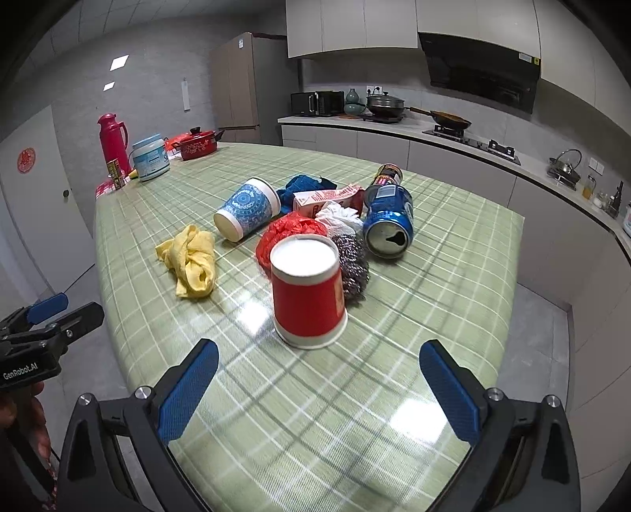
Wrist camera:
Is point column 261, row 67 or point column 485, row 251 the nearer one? Point column 485, row 251.
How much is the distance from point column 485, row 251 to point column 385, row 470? Approximately 0.318 meters.
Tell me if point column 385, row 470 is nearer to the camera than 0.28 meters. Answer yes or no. Yes.
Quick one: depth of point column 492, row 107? Approximately 1.185 meters.
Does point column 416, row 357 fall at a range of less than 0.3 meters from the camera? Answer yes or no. Yes.
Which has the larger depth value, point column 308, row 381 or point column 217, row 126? Point column 217, row 126.
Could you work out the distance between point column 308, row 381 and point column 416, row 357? Approximately 0.097 meters.
